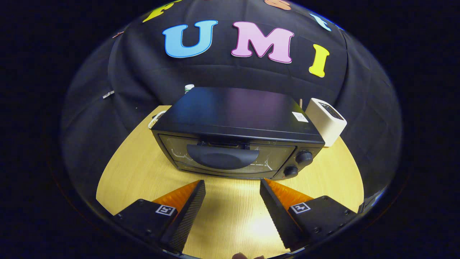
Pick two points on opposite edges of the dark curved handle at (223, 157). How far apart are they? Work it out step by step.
Physical size ≈ 10.4 cm
Edges: (188, 153), (253, 161)
Size in pixels = sqrt((253 - 188)^2 + (161 - 153)^2) = 65 px
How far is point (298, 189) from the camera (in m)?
0.262
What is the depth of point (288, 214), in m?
0.064
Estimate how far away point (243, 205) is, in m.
0.233
